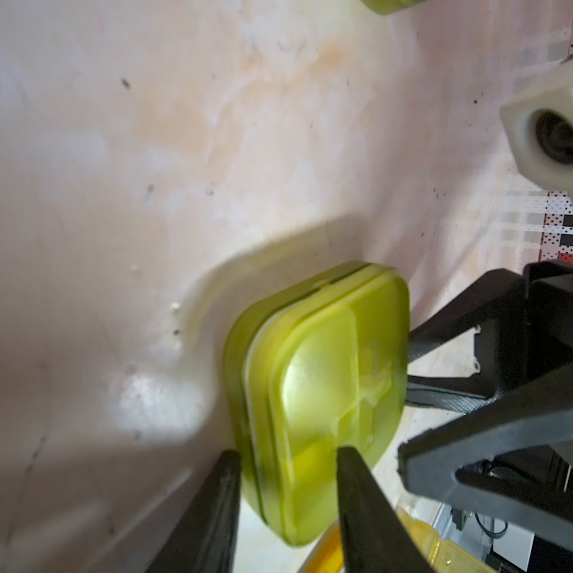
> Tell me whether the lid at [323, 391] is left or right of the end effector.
Right.
